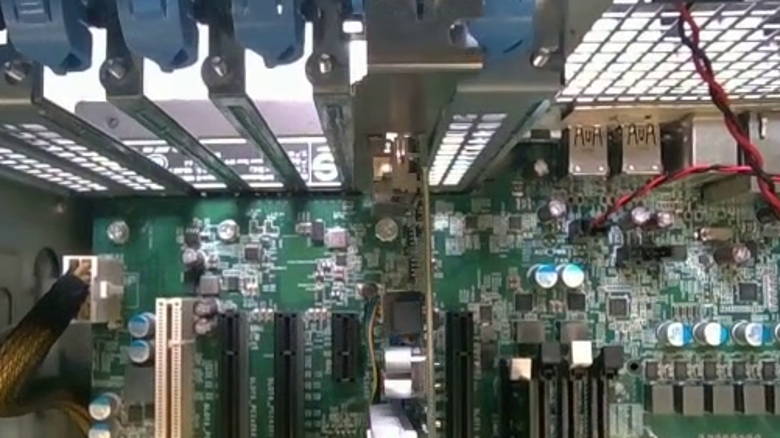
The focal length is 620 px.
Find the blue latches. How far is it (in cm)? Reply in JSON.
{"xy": [154, 3], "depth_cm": 10.4}
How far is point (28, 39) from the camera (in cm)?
10.9
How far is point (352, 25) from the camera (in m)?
0.116
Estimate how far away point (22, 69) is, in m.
0.119
